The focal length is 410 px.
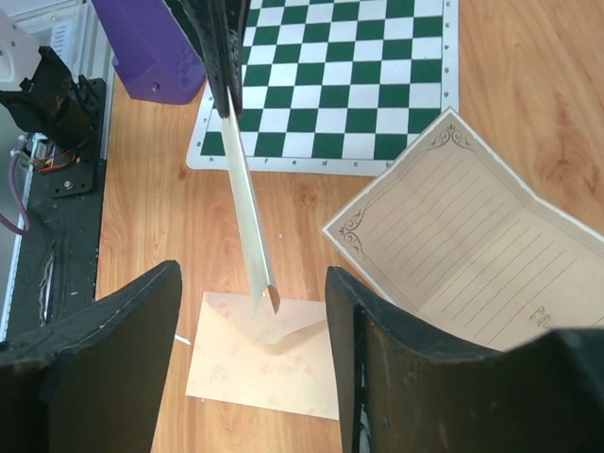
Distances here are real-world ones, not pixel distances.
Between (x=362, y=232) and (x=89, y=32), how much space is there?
1.926 feet

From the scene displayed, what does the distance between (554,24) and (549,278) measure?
33.0 centimetres

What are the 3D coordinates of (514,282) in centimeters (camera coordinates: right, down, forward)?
(20.7, 5.5, 41.3)

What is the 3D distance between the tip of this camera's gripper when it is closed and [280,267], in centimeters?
31.1

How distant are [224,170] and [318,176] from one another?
0.122 metres

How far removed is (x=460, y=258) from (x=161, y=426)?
0.356 m

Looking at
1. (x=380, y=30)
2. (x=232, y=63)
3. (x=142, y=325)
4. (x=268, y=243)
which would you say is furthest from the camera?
(x=380, y=30)

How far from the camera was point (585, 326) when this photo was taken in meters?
0.401

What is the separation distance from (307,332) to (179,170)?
269mm

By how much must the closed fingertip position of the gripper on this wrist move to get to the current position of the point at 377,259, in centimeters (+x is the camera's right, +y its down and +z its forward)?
(9.5, 1.6, 27.1)

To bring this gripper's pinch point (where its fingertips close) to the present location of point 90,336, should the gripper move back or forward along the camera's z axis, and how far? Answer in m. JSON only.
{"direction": "back", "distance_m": 0.068}

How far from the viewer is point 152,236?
1.627 feet

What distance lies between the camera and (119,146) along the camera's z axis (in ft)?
1.828

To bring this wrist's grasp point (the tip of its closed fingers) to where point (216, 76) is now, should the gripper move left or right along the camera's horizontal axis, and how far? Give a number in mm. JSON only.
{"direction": "left", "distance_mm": 21}

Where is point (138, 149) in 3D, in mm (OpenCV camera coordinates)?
(-230, -108, 550)

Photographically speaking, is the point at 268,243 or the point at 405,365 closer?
the point at 405,365

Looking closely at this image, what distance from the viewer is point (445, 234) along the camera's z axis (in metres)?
0.426

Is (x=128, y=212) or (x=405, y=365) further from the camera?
(x=128, y=212)

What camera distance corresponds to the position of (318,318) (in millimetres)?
431

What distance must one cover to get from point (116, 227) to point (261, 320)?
232 millimetres

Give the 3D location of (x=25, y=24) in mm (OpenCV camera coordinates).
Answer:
(-505, -370, 689)

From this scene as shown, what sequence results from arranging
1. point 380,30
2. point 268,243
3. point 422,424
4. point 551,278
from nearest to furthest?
1. point 422,424
2. point 551,278
3. point 268,243
4. point 380,30

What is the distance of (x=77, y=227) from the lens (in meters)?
0.514

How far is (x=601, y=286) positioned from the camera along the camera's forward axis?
0.385m

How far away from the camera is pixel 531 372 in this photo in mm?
39

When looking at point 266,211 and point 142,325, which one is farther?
point 266,211

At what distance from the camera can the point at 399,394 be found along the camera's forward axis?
0.066m
